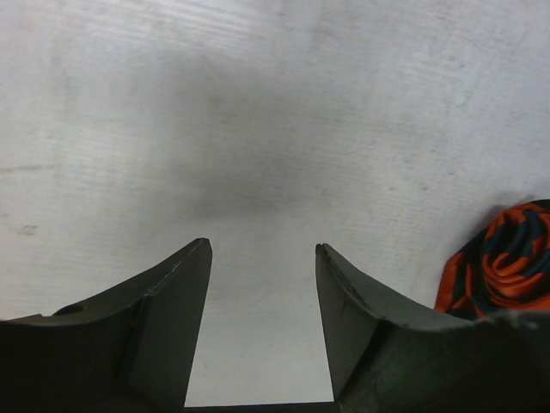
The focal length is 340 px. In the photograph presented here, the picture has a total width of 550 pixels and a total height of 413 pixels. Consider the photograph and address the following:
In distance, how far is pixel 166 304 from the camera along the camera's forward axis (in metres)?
0.090

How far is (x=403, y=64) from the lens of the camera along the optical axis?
18.4cm

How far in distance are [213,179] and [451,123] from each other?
0.484 feet

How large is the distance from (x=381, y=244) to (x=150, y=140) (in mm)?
159

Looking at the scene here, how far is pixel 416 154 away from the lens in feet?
0.682

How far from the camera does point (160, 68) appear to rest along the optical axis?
16.1cm

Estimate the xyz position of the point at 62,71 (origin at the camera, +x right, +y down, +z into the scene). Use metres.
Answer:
(-0.096, -0.063, 0.153)

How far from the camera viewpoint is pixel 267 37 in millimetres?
165

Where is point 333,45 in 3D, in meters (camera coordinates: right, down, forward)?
(0.031, -0.085, 0.173)

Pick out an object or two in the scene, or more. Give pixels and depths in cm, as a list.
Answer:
- roll (507,267): 20.8 cm

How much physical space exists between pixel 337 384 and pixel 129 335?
60mm

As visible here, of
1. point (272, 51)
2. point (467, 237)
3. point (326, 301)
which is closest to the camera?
point (326, 301)

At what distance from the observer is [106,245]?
189 mm

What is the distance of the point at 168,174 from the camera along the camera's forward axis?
0.181 m

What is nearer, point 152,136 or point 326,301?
point 326,301

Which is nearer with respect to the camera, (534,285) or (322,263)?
(322,263)

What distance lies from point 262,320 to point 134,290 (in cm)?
15.8

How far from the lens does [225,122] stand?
177mm
